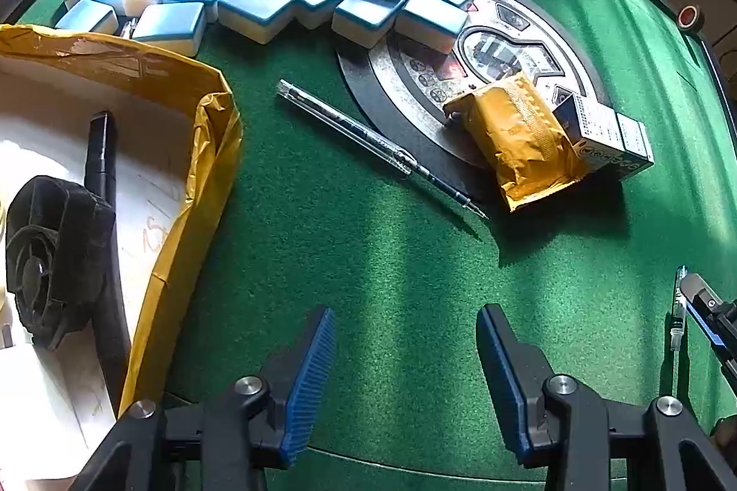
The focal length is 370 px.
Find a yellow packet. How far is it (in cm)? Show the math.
Pixel: (508, 118)
Edge pixels: (481, 87), (551, 193)
Span in the image = sqrt((551 - 481)**2 + (193 - 87)**2) = 127 px
Actual span ~ 7.2 cm
Distance = focal length * actual span / span in the image = 370 * 7.2 / 127 = 21.0 cm
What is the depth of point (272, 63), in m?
0.196
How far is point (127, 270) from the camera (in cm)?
13.0
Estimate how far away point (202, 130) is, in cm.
12.0
